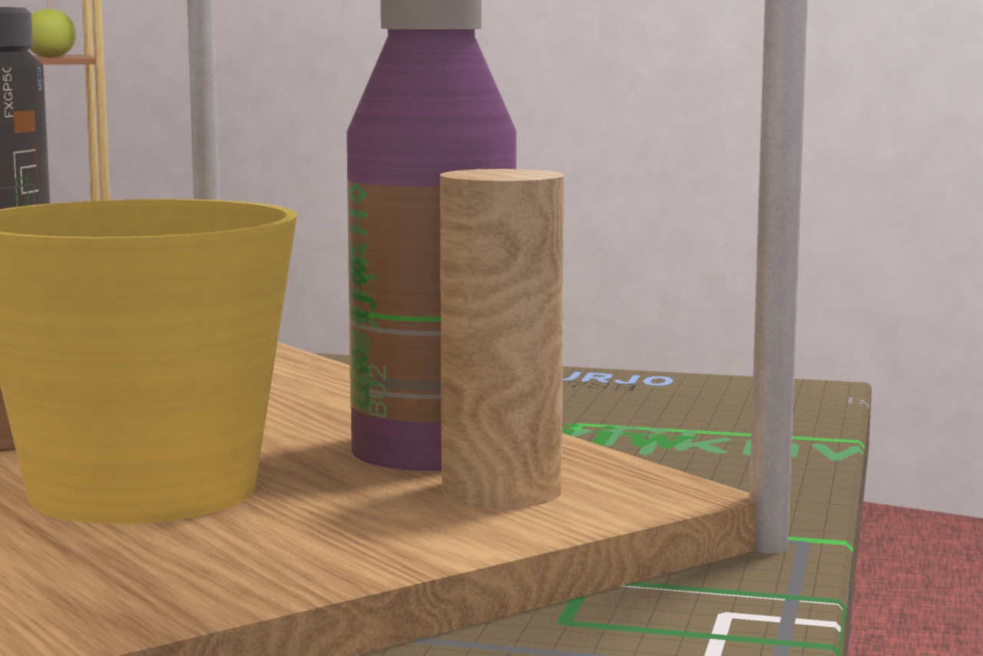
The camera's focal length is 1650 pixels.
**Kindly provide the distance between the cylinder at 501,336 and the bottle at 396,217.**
2.2 inches

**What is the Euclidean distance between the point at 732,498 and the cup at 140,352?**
6.6 inches

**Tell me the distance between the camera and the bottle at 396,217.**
18.8 inches

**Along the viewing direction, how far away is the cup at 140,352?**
16.7 inches

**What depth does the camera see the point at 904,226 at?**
102.8 inches

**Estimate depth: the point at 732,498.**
18.2 inches

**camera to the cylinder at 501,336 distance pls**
17.5 inches

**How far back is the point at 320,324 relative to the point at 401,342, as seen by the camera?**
106.1 inches

